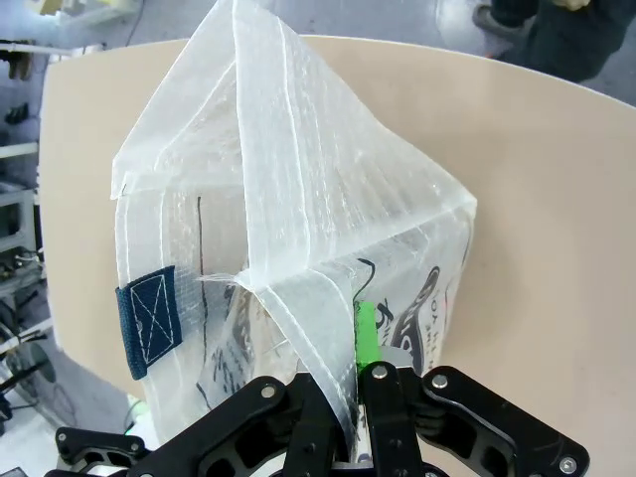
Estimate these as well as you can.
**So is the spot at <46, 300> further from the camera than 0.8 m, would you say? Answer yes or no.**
Yes

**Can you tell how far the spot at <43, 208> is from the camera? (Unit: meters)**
0.527

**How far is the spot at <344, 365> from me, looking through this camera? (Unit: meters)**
0.110

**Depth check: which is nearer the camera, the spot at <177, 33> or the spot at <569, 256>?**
spot at <569, 256>

